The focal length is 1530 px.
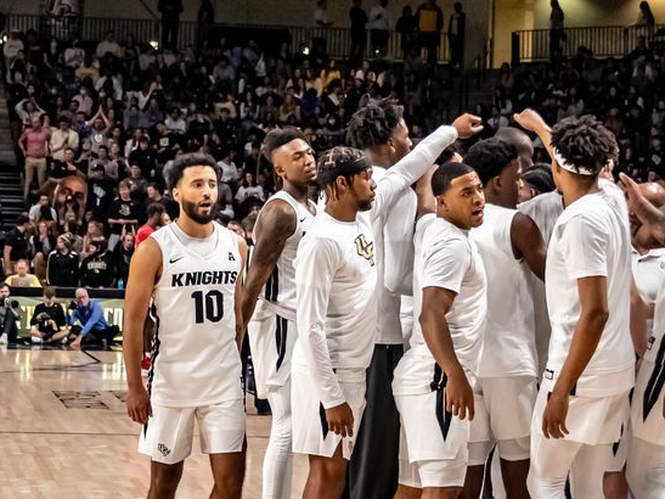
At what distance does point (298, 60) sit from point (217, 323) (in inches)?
852

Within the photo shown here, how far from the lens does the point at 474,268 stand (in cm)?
550

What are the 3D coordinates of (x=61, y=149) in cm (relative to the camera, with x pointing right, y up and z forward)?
(-415, 153, 2322)

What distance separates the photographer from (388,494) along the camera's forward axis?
5900mm

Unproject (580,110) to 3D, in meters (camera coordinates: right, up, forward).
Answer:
(3.82, 2.15, 23.69)

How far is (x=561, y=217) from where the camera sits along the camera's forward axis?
538cm

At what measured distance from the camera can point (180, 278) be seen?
239 inches

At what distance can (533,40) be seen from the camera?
3046 centimetres

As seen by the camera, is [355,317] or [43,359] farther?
[43,359]

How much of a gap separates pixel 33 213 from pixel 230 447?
14369mm

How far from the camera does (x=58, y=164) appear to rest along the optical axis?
2271cm

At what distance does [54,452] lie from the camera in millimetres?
10076

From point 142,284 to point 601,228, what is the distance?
1.81 meters

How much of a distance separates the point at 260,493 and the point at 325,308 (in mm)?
3316

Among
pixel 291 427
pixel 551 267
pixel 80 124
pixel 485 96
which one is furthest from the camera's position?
pixel 485 96

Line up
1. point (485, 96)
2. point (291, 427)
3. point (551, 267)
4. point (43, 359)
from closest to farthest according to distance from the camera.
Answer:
1. point (551, 267)
2. point (291, 427)
3. point (43, 359)
4. point (485, 96)

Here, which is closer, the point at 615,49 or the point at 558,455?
the point at 558,455

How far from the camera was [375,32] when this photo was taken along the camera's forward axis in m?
29.2

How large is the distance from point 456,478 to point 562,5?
26.6 metres

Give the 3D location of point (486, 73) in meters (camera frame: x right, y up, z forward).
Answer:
(2.97, 3.38, 29.49)

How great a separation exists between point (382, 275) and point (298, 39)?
82.4 ft

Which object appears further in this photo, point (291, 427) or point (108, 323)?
point (108, 323)

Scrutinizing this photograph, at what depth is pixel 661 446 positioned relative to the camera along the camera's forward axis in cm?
559
